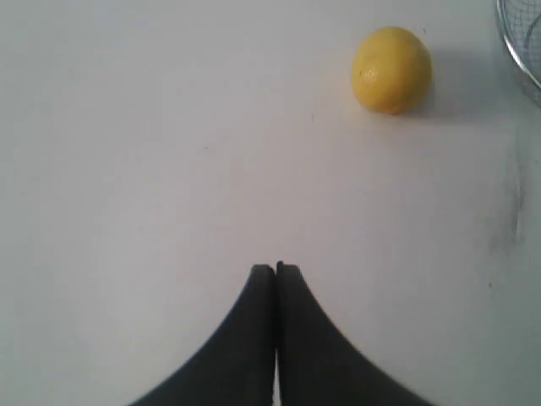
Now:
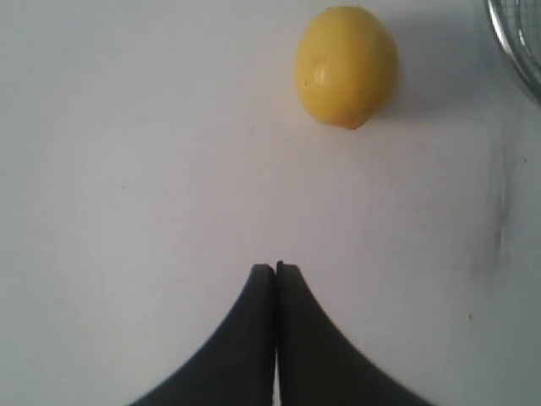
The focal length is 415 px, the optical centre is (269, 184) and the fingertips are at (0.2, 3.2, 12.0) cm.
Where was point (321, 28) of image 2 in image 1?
[374, 38]
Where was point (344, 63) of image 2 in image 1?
[392, 58]
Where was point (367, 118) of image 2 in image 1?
[406, 108]
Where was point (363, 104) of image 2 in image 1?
[404, 91]
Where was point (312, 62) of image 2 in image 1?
[366, 58]
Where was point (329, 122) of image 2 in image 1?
[375, 108]
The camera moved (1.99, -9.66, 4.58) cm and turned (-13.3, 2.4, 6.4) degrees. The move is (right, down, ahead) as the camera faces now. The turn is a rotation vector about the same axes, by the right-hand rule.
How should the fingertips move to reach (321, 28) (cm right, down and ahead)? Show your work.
In image 1: (374, 38)
Lens distortion: small
Without the rotation = (374, 38) rotated by (13.3, -2.4, -6.4) degrees = (343, -92)
Disparity in y = -92 − 28 = -120 px
Pixels from centre = -92 − 184 = -276 px
Depth = (focal length × move down − pixels from centre × move ahead) ÷ disparity = (415 × (-9.66) − (-276) × 4.58) ÷ (-120) = (-4008.9 − (-1264.08)) ÷ (-120) = -2744.82 ÷ (-120) = 22.9 cm
Right of the camera = (x − centre x) × depth ÷ focal length = (321 − 269) × 22.9 ÷ 415 = 2.9 cm
Down from the camera = (y − centre y) × depth ÷ focal length = (28 − 184) × 22.9 ÷ 415 = -8.6 cm
From the fingertips = (right, down, depth) − fingertips = (2.9, -8.6, 22.9) − (0.2, 3.2, 12.0) = (2.7, -11.8, 10.9) cm
Is that point where the fingertips would close? no
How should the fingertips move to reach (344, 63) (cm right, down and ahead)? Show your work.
In image 1: (392, 58)
Lens distortion: small
Without the rotation = (392, 58) rotated by (13.3, -2.4, -6.4) degrees = (364, -69)
Disparity in y = -69 − 63 = -132 px
Pixels from centre = -69 − 184 = -253 px
Depth = (focal length × move down − pixels from centre × move ahead) ÷ disparity = (415 × (-9.66) − (-253) × 4.58) ÷ (-132) = (-4008.9 − (-1158.74)) ÷ (-132) = -2850.16 ÷ (-132) = 21.6 cm
Right of the camera = (x − centre x) × depth ÷ focal length = (344 − 269) × 21.6 ÷ 415 = 3.9 cm
Down from the camera = (y − centre y) × depth ÷ focal length = (63 − 184) × 21.6 ÷ 415 = -6.3 cm
From the fingertips = (right, down, depth) − fingertips = (3.9, -6.3, 21.6) − (0.2, 3.2, 12.0) = (3.7, -9.5, 9.6) cm
Is that point where the fingertips would close? no
